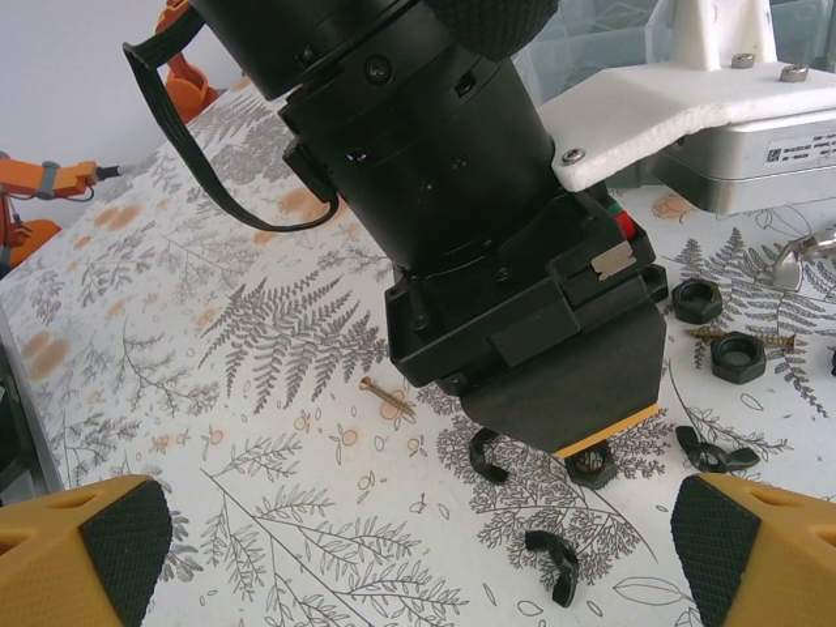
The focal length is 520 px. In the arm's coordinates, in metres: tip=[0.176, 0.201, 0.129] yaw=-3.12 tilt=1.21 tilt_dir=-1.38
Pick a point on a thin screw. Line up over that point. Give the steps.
Thin screw: pixel (367, 385)
Going straight down, the gripper lands at: (556, 618)
Gap right in the image ≈ -0.079 m
Gap up in the image ≈ 0.111 m
Image right, in the arm's axes = (cos(yaw), sin(yaw)) = (cos(-3.12), sin(-3.12)) = (-1.000, -0.022)
Image up, in the arm's axes = (-sin(yaw), cos(yaw)) = (0.022, -1.000)
Move = gap right × image right + gap up × image up = -0.079 × (-1.000, -0.022) + 0.111 × (0.022, -1.000) = (0.081, -0.109) m
Target = tip + move = (0.176, 0.201) + (0.081, -0.109) = (0.257, 0.092) m
Length of the move = √(0.081² + (-0.109)²) = 0.136 m
Lined up before moving (within 0.02 m)? 0.136 ≥ 0.02, so no
